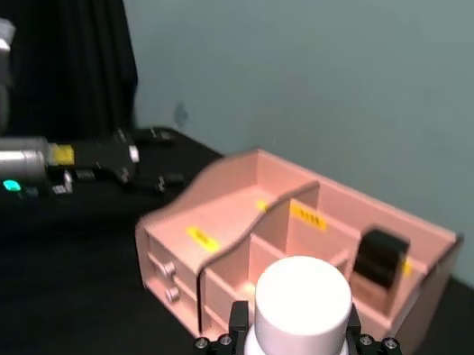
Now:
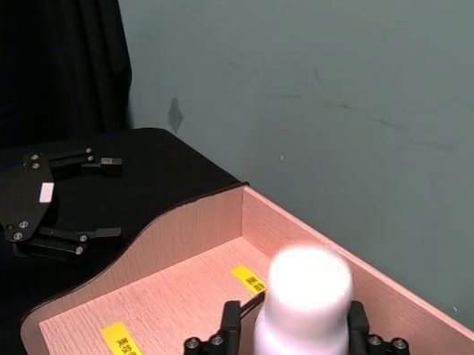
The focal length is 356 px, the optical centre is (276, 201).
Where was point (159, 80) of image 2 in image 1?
[165, 86]
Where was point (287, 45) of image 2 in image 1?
[276, 57]
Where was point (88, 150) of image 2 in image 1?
[152, 131]
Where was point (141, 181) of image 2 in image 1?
[163, 165]
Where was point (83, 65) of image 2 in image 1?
[97, 75]
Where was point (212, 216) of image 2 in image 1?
[239, 169]
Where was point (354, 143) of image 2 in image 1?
[328, 125]
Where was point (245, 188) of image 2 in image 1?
[259, 151]
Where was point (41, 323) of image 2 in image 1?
[146, 229]
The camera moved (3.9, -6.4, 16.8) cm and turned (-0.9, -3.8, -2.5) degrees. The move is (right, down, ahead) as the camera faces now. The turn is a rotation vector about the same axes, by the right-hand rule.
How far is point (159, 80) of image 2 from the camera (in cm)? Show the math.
Same point in image 1: (165, 86)
Lens distortion: small
Corrected for the turn = (165, 86) rotated by (0.9, 3.8, 2.5) degrees = (195, 78)
Shift in x = 195 - 159 = 36 px
Pixels from centre = 195 - 276 = -81 px
Depth = (focal length * move right - pixels from centre * move ahead) / shift = (356 * 3.9 - (-81) * 16.8) / 36 = (1388.4 - (-1360.8)) / 36 = 2749.2 / 36 = 76.4 cm
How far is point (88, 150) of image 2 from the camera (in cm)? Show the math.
Same point in image 1: (152, 131)
Lens distortion: small
Corrected for the turn = (152, 131) rotated by (0.9, 3.8, 2.5) degrees = (181, 122)
Shift in x = 181 - 88 = 93 px
Pixels from centre = 181 - 276 = -95 px
Depth = (focal length * move right - pixels from centre * move ahead) / shift = (356 * 3.9 - (-95) * 16.8) / 93 = (1388.4 - (-1596)) / 93 = 2984.4 / 93 = 32.1 cm
